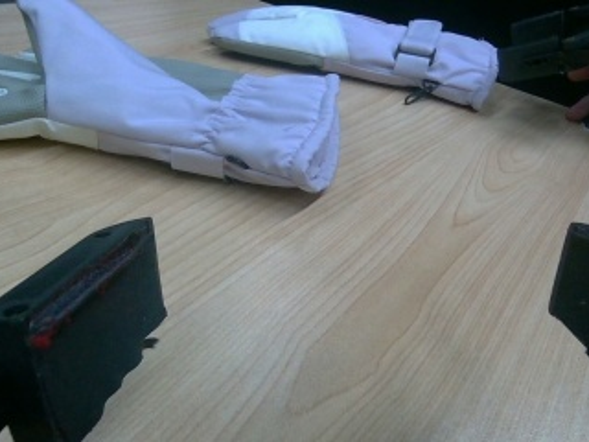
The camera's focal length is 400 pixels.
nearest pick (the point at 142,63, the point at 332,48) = the point at 142,63
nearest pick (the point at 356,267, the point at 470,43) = the point at 356,267
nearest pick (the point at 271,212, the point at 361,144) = the point at 271,212
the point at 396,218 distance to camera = 0.204 meters
